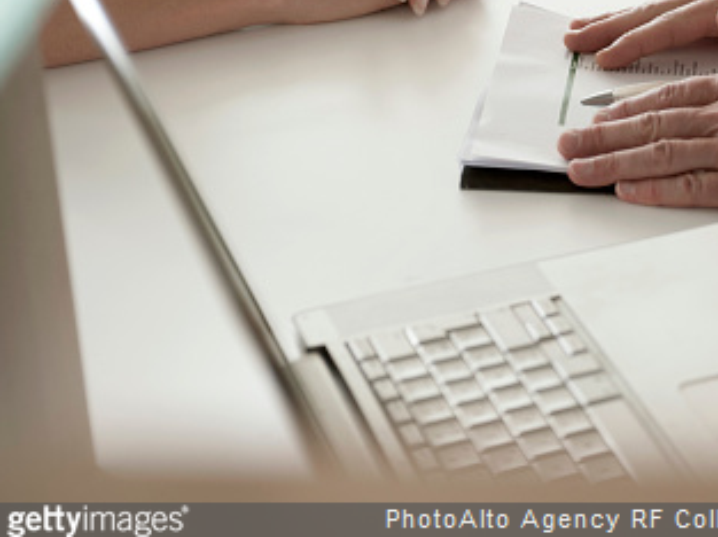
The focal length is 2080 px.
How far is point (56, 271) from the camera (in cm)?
70.0
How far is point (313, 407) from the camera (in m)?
0.909
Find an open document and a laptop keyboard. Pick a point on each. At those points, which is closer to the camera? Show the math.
Open document: at (572, 76), depth ≈ 119.1 cm
Laptop keyboard: at (494, 395), depth ≈ 91.3 cm
Comparison: 91.3 < 119.1
Closer: laptop keyboard
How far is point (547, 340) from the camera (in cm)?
94.7
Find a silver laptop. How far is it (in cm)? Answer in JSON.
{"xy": [581, 363], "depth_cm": 93.3}
